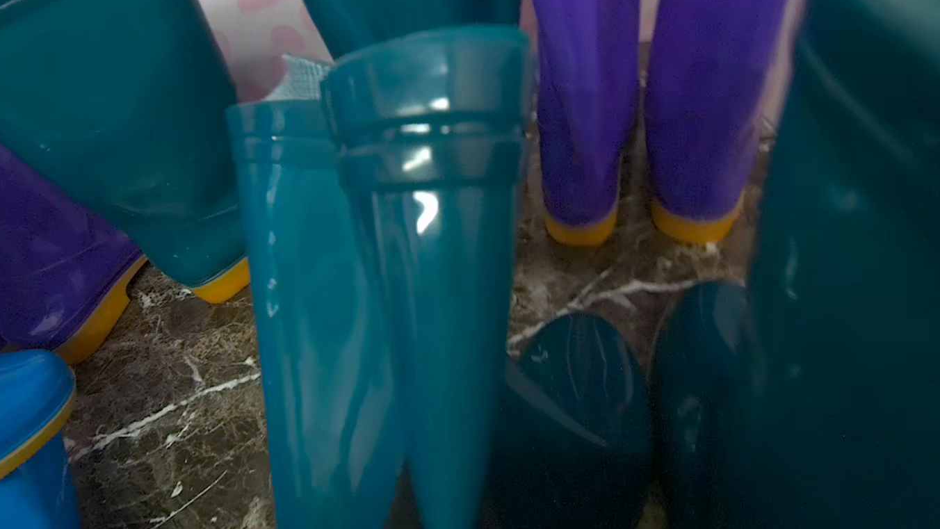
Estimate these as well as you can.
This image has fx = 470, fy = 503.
The paper-stuffed teal boot at pixel (x=71, y=50) is positioned to the gripper's left.
Looking through the wrist camera, the vertical separation between the gripper's forward line and the paper-stuffed teal boot at pixel (x=71, y=50) is 41 millimetres up.
